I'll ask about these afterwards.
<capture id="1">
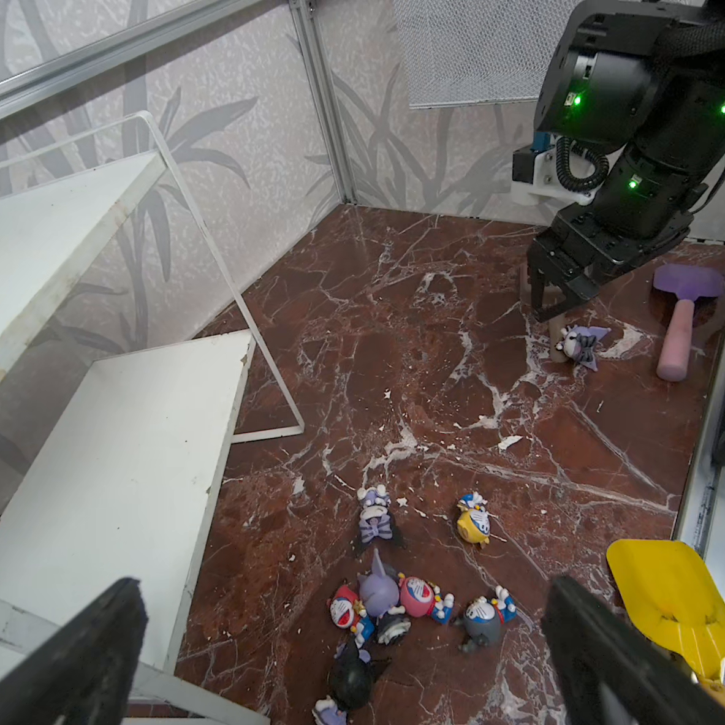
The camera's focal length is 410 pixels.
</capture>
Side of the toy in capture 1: right.
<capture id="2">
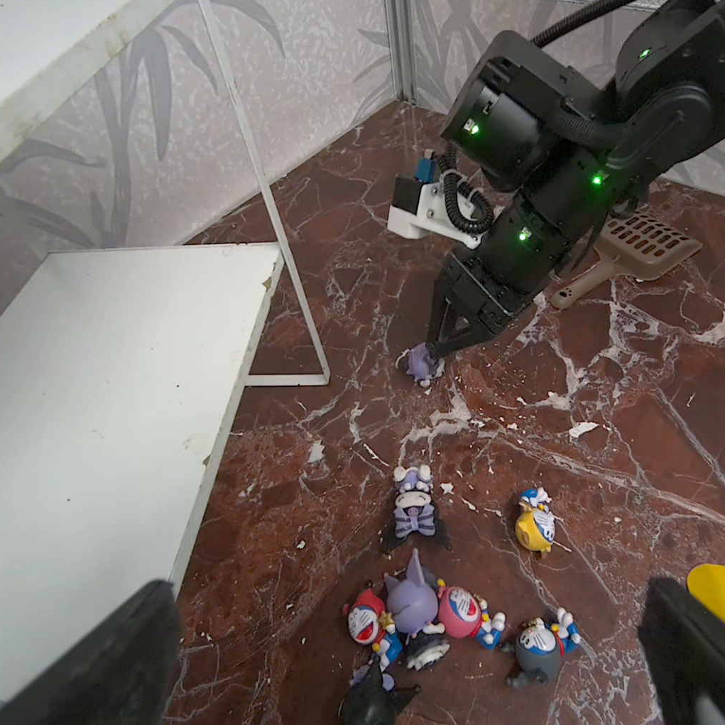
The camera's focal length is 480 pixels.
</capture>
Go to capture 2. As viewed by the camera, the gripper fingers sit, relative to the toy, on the left.
